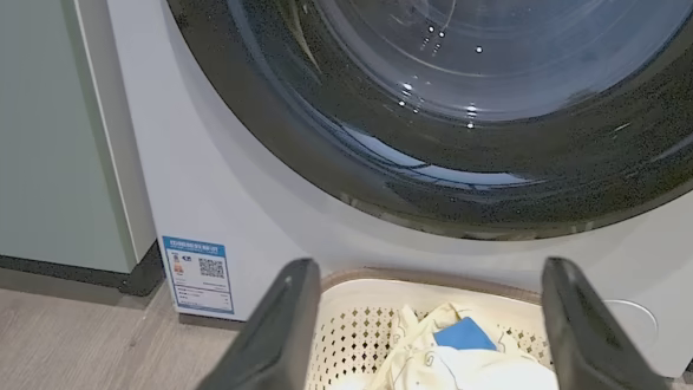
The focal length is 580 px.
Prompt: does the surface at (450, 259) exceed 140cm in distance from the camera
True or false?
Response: False

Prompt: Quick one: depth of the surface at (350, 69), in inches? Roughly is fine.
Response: 19in

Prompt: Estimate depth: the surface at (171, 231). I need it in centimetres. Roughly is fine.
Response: 64cm

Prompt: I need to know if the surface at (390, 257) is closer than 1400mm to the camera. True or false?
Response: True

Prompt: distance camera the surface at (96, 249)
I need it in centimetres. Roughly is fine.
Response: 68cm

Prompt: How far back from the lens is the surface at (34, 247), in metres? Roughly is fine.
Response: 0.69m

